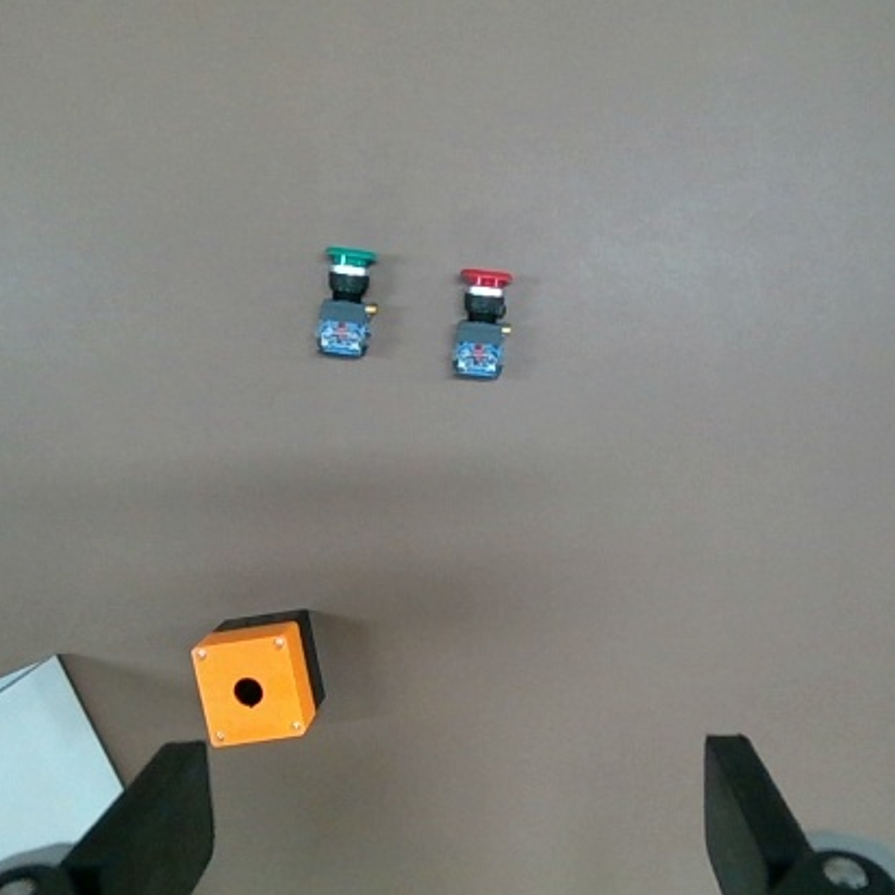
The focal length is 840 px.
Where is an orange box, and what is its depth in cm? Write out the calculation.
Position in the image: (259, 683)
Endpoints: (199, 689), (317, 669)
Size in the image = √((317 − 199)² + (689 − 669)²) = 120 px
Physical size ≈ 8.6 cm
Distance from the camera = focal length × physical size ÷ size in the image = 840 × 8.6 ÷ 120 = 60.2 cm
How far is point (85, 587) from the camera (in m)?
0.674
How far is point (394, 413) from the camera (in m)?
0.651
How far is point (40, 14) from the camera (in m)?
0.617
